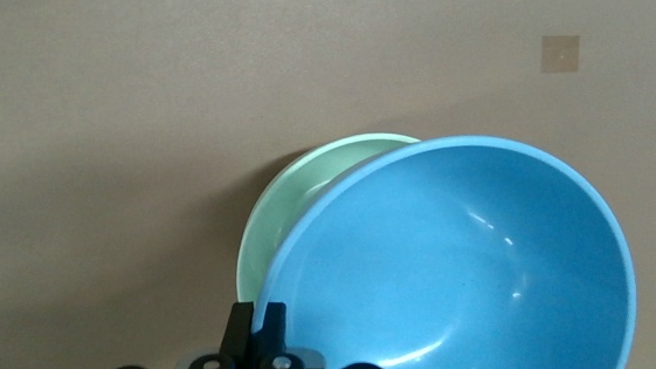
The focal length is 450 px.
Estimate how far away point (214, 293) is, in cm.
26.6
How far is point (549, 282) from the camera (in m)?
0.17
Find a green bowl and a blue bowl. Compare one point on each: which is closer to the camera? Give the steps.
Green bowl: pixel (292, 190), depth ≈ 23.8 cm
Blue bowl: pixel (462, 264), depth ≈ 18.4 cm
Compare the depths: 18.4 < 23.8
Answer: blue bowl
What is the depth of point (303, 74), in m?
0.26
